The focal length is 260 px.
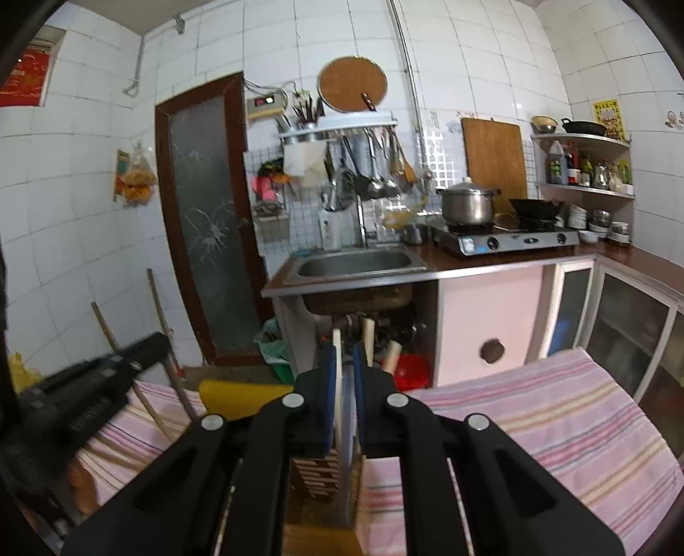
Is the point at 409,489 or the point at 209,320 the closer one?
the point at 409,489

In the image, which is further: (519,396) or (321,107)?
(321,107)

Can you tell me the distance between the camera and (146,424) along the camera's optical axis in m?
0.289

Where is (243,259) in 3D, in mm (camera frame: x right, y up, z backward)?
(-580, 122, -1458)

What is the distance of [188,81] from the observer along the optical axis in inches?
42.23

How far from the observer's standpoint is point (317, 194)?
1.316 meters

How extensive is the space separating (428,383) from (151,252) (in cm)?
181.8

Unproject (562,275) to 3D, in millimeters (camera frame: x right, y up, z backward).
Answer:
(970, 24, -866)

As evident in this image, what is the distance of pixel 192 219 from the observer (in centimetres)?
138.2

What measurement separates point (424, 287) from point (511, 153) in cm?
106.9

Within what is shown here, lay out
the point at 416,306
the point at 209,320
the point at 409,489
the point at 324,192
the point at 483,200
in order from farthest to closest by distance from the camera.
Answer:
the point at 209,320 → the point at 324,192 → the point at 416,306 → the point at 483,200 → the point at 409,489

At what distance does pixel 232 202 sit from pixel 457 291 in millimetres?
1233

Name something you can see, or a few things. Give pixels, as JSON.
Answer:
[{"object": "pale handle", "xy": [338, 385]}]

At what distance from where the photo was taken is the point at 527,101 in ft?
3.619

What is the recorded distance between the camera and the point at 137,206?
4.316 ft

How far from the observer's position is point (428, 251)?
3.654 ft

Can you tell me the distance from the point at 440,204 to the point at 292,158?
0.798m

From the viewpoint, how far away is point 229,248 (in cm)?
144.0
